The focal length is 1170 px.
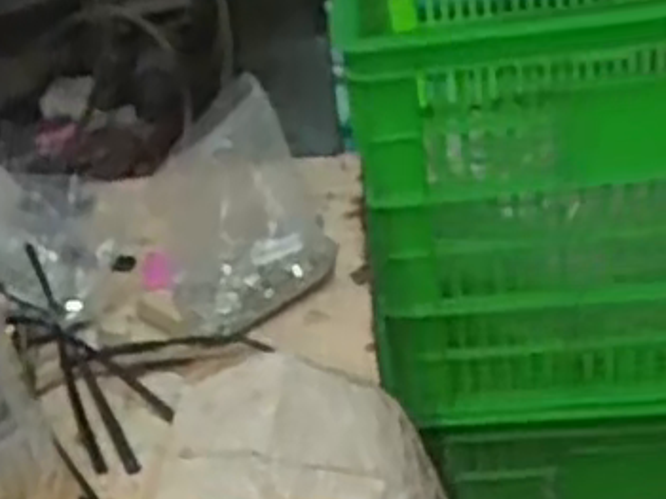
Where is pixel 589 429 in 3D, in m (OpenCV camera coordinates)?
(0.469, 0.331, 2.173)

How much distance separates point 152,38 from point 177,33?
0.076 meters

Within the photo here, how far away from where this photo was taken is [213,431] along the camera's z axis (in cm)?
70.4

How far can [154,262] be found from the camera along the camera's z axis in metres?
1.031

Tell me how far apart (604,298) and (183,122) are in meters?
0.903

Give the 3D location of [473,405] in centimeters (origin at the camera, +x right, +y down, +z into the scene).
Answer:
(27.6, 30.6, 232.1)

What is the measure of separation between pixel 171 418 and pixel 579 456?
157.4 cm

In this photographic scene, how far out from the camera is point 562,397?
219.0 centimetres

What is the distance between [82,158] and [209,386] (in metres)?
1.628

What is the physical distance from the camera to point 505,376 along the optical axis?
7.673 ft

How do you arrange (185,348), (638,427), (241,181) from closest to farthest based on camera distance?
(185,348)
(241,181)
(638,427)

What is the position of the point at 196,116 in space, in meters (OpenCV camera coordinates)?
(-0.251, -0.244, 2.140)

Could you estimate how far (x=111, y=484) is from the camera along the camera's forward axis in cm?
69.1

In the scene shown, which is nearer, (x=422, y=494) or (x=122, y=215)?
(x=422, y=494)

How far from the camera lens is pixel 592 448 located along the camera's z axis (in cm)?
217.5

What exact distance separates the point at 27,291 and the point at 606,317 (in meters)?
1.542

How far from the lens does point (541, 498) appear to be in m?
2.245

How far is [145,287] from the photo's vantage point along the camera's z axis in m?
0.987

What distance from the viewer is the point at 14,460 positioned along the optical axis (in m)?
0.548

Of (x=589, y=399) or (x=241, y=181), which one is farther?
(x=589, y=399)

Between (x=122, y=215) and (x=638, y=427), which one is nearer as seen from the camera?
(x=122, y=215)

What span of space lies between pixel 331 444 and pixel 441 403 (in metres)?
1.721

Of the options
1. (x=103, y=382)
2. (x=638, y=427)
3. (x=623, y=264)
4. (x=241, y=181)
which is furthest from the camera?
(x=623, y=264)
